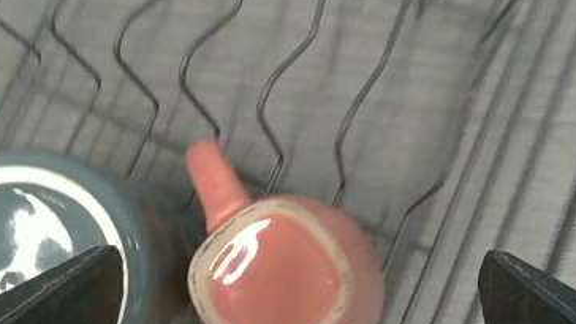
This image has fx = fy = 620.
is the mug near (19, 212) too far away for the fingertips if they can only reach 15 centimeters? Return a boolean.

false

The mug near (19, 212) doesn't move. Which way, right or left, does the salmon-pink handled cup near (284, 272) need to travel in the image to reach it?

left

As seen in the frame, should the mug near (19, 212) be carried up or down to reach the salmon-pink handled cup near (284, 272)?

down

